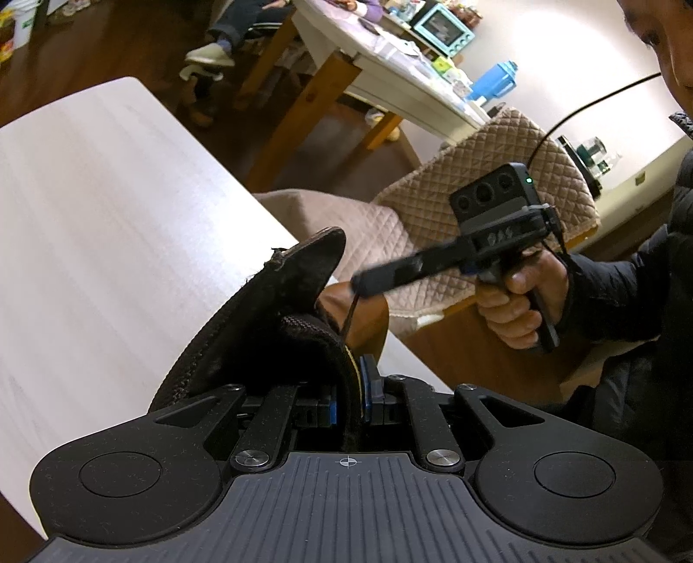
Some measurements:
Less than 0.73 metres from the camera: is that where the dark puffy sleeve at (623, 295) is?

yes

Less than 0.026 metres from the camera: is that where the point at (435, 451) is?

no

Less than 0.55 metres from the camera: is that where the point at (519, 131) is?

no

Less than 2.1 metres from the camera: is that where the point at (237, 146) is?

yes

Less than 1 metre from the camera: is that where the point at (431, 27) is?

no

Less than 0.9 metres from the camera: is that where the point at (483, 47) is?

no

